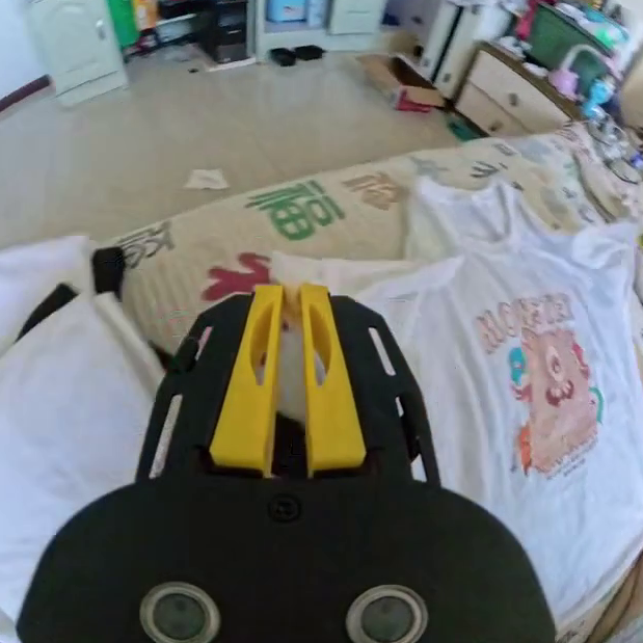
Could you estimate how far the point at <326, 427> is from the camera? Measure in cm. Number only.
7.2
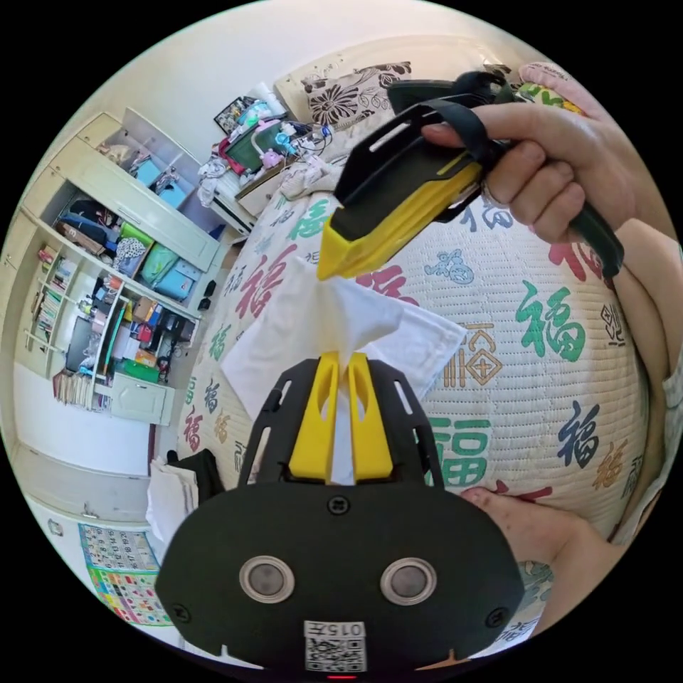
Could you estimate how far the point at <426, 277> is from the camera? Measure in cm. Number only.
31.4
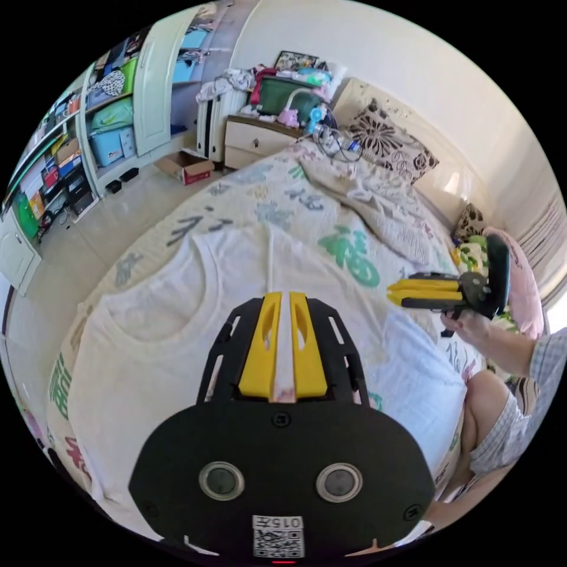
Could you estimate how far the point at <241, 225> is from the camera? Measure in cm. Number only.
36.5
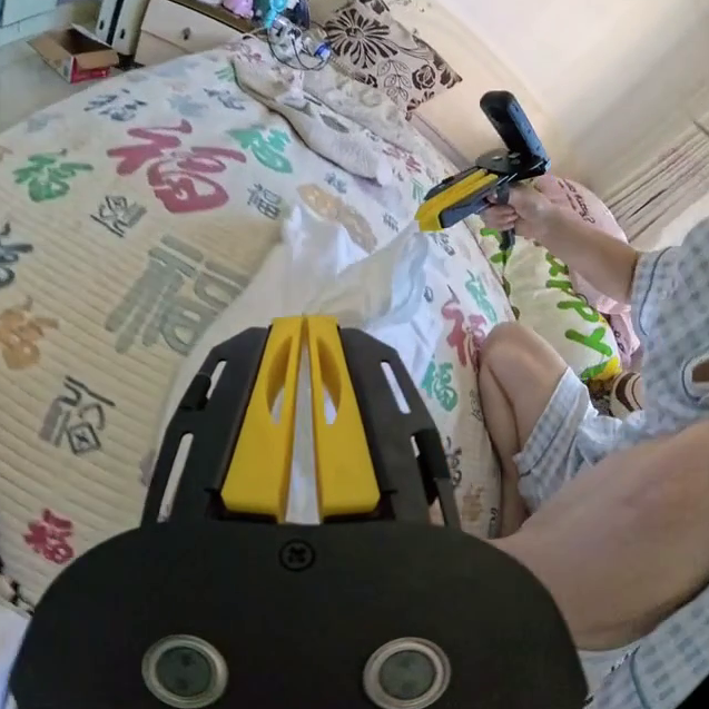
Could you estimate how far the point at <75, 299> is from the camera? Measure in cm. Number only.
25.6
